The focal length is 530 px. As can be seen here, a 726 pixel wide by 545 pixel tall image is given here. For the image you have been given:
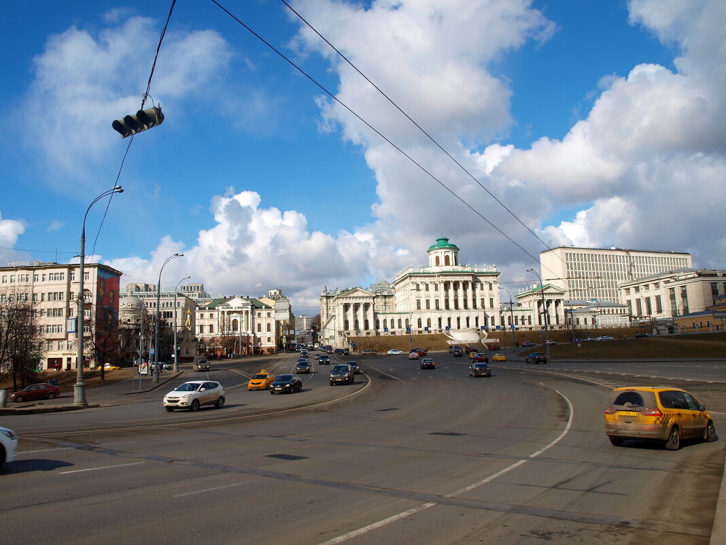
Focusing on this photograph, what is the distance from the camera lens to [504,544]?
239 inches

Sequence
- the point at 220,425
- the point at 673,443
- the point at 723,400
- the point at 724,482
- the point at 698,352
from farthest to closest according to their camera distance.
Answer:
the point at 698,352 > the point at 723,400 > the point at 220,425 > the point at 673,443 > the point at 724,482

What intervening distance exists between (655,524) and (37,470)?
10483 mm

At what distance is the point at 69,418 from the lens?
2216 cm

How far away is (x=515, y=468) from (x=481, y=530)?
4.08m

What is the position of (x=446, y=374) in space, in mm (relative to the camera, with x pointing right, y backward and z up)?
(7717, -49156, -9450)

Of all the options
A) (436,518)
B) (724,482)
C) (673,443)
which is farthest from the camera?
(673,443)

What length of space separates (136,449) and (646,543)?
1117 cm

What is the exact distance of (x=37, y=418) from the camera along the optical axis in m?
22.1

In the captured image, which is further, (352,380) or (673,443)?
(352,380)

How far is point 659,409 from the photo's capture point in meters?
12.1

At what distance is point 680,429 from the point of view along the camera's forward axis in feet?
40.6

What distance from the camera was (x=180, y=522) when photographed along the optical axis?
6832mm

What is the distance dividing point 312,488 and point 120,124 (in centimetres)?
840

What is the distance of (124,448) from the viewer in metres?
13.1

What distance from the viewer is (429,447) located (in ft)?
43.1

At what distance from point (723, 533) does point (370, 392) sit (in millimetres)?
27739

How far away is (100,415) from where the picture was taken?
23438 millimetres

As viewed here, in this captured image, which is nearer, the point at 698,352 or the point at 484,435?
the point at 484,435

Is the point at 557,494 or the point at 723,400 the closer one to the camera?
the point at 557,494

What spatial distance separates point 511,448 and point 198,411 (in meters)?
17.2

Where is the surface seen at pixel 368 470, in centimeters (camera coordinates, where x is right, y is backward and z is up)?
(11, -1030, -384)

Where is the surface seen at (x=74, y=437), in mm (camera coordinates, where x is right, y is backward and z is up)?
(-8143, -14969, -4662)
